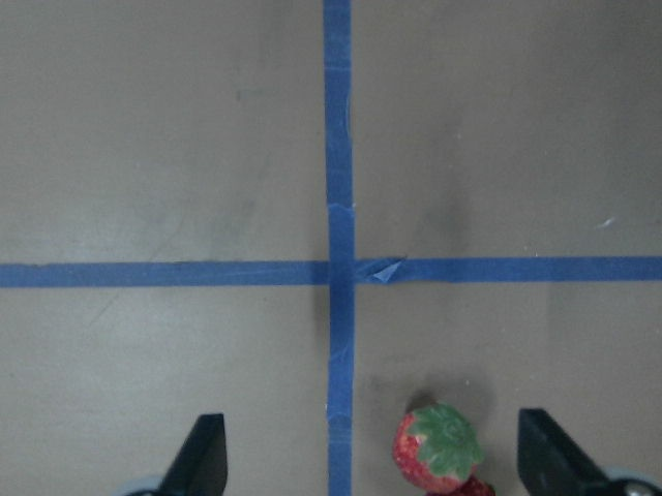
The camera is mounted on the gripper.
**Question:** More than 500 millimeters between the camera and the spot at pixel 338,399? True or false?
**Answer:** false

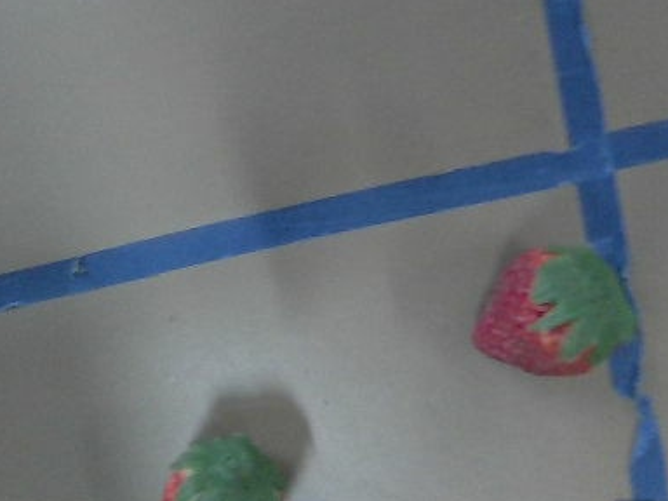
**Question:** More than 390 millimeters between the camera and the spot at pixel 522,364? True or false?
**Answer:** false

